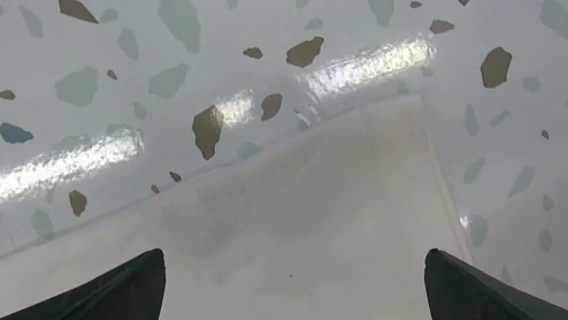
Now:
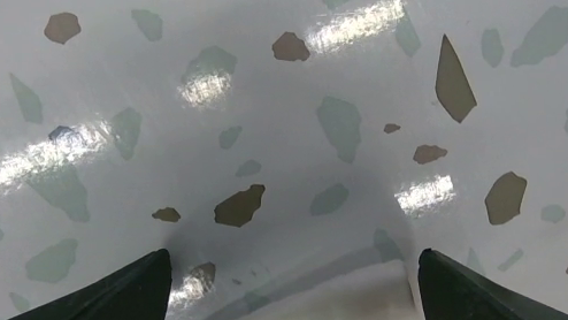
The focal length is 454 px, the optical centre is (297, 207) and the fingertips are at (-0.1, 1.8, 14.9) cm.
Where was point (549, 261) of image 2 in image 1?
[528, 123]
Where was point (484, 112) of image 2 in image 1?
[482, 0]
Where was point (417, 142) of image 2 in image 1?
[433, 17]
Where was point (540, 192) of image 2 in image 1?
[522, 66]
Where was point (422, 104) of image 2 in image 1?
out of view
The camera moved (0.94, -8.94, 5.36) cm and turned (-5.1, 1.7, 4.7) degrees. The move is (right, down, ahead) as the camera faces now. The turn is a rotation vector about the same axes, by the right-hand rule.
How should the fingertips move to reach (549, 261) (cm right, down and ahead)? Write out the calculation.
In image 1: (528, 123)
Lens distortion: small
Corrected for the turn = (528, 123) rotated by (5.1, -1.7, -4.7) degrees = (507, 64)
Parallax in y = 64 - 261 = -197 px
Pixels from centre = 64 - 207 = -143 px
Depth = (focal length * move down - pixels from centre * move ahead) / parallax = (454 * (-8.94) - (-143) * 5.36) / (-197) = (-4058.76 - (-766.48)) / (-197) = -3292.28 / (-197) = 16.7 cm
Right of the camera = (x - centre x) * depth / focal length = (549 - 297) * 16.7 / 454 = 9.3 cm
Down from the camera = (y - centre y) * depth / focal length = (261 - 207) * 16.7 / 454 = 2.0 cm
From the fingertips = (right, down, depth) - fingertips = (9.3, 2.0, 16.7) - (-0.1, 1.8, 14.9) = (9.4, 0.2, 1.8) cm
Between the fingers? no
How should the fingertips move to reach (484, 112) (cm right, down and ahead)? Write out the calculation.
In image 1: (482, 0)
Lens distortion: small
Corrected for the turn = (482, 0) rotated by (5.1, -1.7, -4.7) degrees = (455, -63)
Parallax in y = -63 - 112 = -175 px
Pixels from centre = -63 - 207 = -270 px
Depth = (focal length * move down - pixels from centre * move ahead) / parallax = (454 * (-8.94) - (-270) * 5.36) / (-175) = (-4058.76 - (-1447.2)) / (-175) = -2611.56 / (-175) = 14.9 cm
Right of the camera = (x - centre x) * depth / focal length = (484 - 297) * 14.9 / 454 = 6.1 cm
Down from the camera = (y - centre y) * depth / focal length = (112 - 207) * 14.9 / 454 = -3.1 cm
From the fingertips = (right, down, depth) - fingertips = (6.1, -3.1, 14.9) - (-0.1, 1.8, 14.9) = (6.2, -4.9, 0.0) cm
Between the fingers? no
